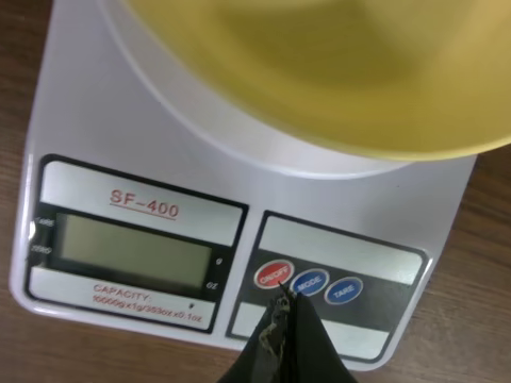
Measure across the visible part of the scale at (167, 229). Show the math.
Physical span ≈ 15.2 cm
Opposite edges: (27, 143), (422, 289)
Span in pixels = √((422 - 27)² + (289 - 143)²) = 421 px
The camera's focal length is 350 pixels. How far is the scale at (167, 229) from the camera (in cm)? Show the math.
Depth = focal length × physical span / span in pixels = 350 × 15.2 / 421 = 12.6 cm
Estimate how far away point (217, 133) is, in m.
0.11
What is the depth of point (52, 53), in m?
0.10
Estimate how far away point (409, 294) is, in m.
0.14
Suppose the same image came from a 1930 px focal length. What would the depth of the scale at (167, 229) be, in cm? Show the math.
Depth = focal length × physical span / span in pixels = 1930 × 15.2 / 421 = 69.7 cm
